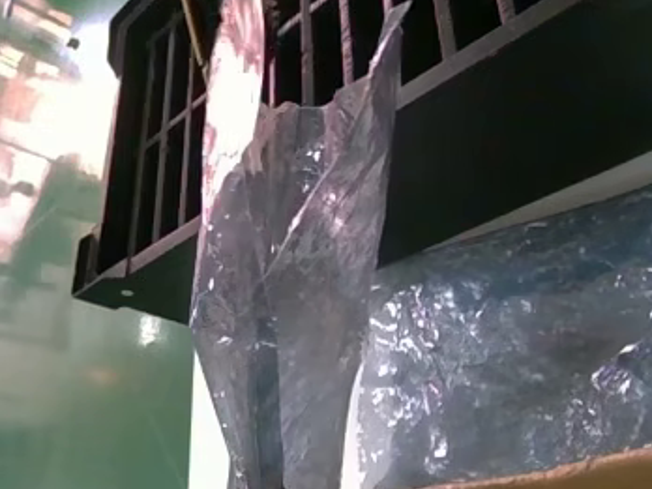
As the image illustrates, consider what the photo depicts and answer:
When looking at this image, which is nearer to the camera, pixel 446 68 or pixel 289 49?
pixel 446 68

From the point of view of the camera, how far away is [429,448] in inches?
19.68

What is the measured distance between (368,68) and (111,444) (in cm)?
245.0

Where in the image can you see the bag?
(281, 261)

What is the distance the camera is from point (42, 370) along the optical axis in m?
3.302

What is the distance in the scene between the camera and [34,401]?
128.80 inches

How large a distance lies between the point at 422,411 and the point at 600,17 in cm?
27.5

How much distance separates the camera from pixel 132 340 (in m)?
2.773

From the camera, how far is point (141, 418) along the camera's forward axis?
2558 millimetres

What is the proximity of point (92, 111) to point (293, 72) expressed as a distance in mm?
3473

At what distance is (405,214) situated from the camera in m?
0.507

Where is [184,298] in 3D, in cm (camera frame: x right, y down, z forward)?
(-12.3, 4.7, 63.2)

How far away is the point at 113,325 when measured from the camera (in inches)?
114.83

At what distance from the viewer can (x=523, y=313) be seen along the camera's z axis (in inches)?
19.07

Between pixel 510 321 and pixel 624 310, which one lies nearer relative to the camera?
pixel 624 310

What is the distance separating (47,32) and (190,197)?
4.709 metres

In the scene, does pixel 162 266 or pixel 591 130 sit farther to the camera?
pixel 162 266

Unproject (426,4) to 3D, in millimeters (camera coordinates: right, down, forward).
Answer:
(66, -160, 496)
